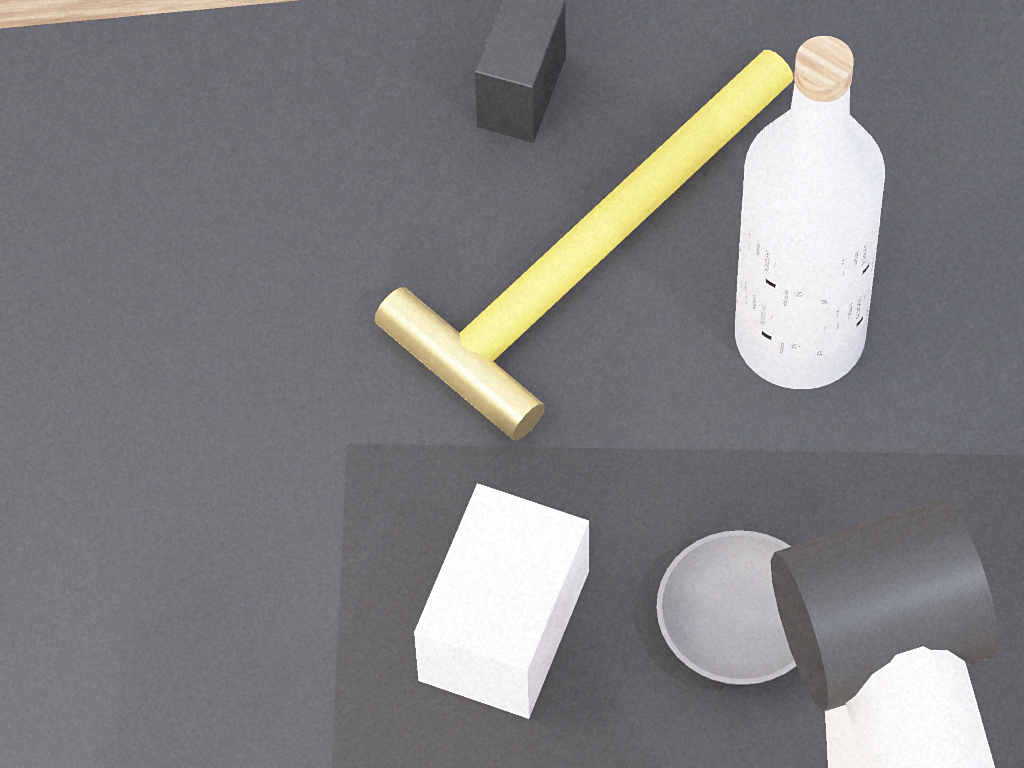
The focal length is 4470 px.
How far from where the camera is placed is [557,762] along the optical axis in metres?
2.465

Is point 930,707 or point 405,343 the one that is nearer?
point 930,707

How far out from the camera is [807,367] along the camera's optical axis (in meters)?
2.544

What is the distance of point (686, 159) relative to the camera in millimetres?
2611

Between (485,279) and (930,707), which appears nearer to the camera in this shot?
(930,707)

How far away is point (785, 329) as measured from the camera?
250.6 cm

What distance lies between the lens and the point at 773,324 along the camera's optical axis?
2508 mm

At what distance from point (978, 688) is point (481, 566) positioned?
0.940 ft

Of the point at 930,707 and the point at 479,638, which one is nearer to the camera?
the point at 930,707

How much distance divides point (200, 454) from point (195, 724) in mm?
167

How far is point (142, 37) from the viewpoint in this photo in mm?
2682

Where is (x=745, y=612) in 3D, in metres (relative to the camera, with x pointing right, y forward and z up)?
(0.131, 2.500, -0.128)

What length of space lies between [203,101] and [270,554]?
0.301 metres

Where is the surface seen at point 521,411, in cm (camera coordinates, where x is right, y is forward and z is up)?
(0.5, 253.4, -1.6)

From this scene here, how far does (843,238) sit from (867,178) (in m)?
0.038

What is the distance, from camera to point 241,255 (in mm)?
2614

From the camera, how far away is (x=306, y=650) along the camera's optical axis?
2.498 meters
